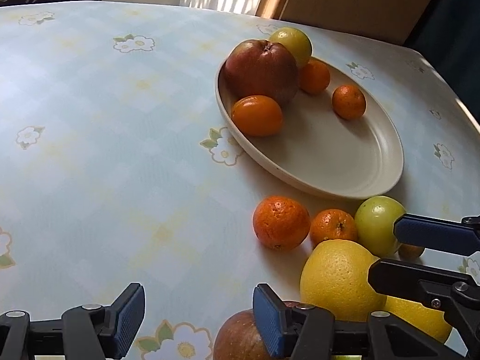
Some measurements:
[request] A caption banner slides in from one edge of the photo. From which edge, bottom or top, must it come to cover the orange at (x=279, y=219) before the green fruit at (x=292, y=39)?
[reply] bottom
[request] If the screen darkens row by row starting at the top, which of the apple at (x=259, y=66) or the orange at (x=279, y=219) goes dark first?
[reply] the apple
